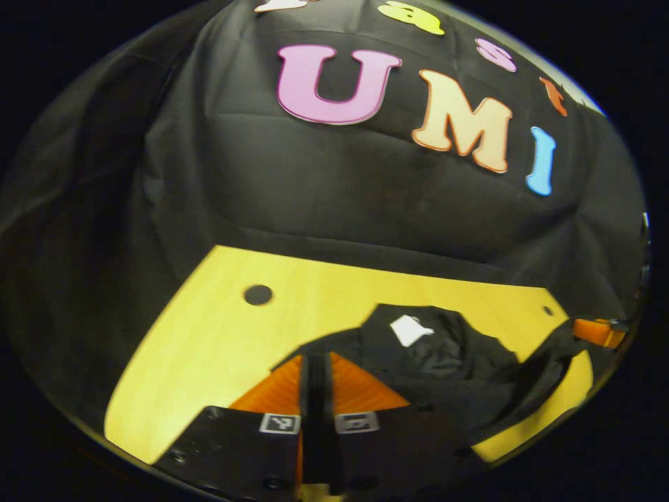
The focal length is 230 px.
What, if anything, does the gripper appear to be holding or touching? A crumpled dark item lies right by the gripper, but it isn't clear whether it is being held.
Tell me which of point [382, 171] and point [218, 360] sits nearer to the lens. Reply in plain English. Of point [382, 171] and point [218, 360], the one in front from the camera's view is point [218, 360].
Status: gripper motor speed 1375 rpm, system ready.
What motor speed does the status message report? The reported gripper motor speed is 1375 rpm.
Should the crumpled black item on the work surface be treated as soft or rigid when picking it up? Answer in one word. Soft
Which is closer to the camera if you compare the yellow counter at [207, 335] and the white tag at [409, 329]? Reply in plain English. Depth-wise, of the yellow counter at [207, 335] and the white tag at [409, 329], the nearer is the yellow counter.
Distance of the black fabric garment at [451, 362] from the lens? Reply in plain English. From where the picture was taken, the black fabric garment at [451, 362] is about 0.245 m away.
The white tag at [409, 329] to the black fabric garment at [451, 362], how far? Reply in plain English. The direct distance between the white tag at [409, 329] and the black fabric garment at [451, 362] works out to 0.090 m.
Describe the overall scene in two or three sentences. A fisheye view shows a yellow tabletop with a crumpled black fabric item that has a white patch on it. Black and orange gripper parts with square markers are in the foreground. Behind the table hangs a black backdrop decorated with colourful letters, including a large U, M and I.
